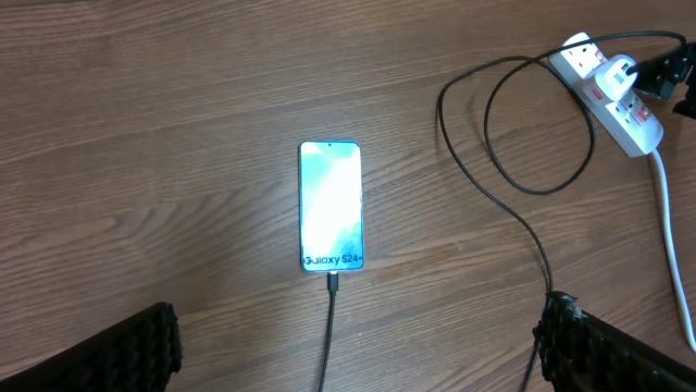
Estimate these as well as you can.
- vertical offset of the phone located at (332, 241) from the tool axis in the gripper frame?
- down 16.2 centimetres
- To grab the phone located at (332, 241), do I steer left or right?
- left
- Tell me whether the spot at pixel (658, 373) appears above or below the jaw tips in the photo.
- below
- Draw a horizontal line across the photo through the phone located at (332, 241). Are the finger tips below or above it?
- below
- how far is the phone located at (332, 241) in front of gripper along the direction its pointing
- 28.7 centimetres
